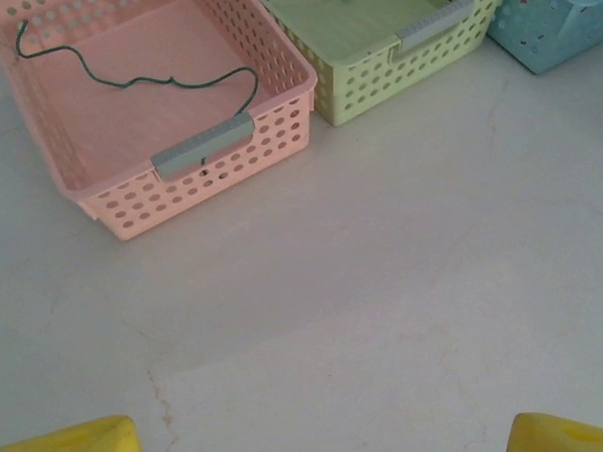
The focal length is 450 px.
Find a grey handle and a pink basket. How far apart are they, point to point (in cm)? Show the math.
Grey handle: pixel (187, 153), depth ≈ 31.7 cm
Pink basket: pixel (125, 152), depth ≈ 42.0 cm
Difference across the image ≈ 9.3 cm
Depth difference = 42.0 - 31.7 = 10.3 cm
Distance = √(difference across the image² + depth difference²) = √(9.3² + 10.3²) = 13.9 cm
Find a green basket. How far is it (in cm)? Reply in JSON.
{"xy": [374, 67], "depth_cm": 38.0}
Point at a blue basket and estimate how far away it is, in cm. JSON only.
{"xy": [543, 33], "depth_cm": 40.8}
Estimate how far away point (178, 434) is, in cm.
31.8
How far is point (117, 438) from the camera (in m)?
0.09
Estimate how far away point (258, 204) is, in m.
0.40
